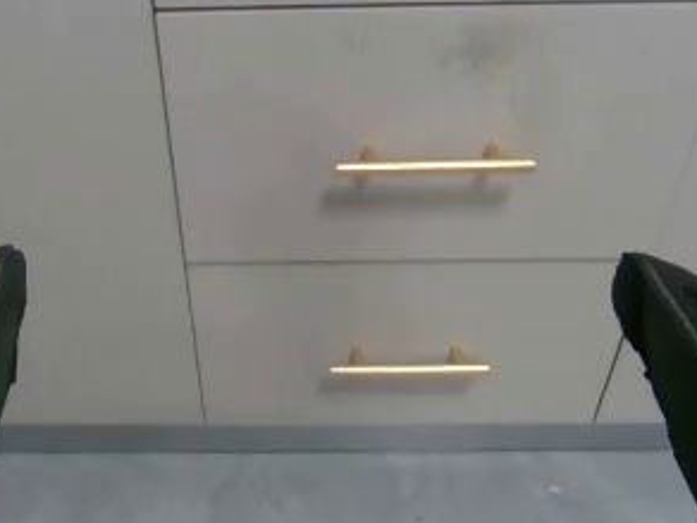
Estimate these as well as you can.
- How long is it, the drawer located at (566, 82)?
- 42.9 cm.
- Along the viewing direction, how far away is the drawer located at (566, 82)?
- 60.9 cm.
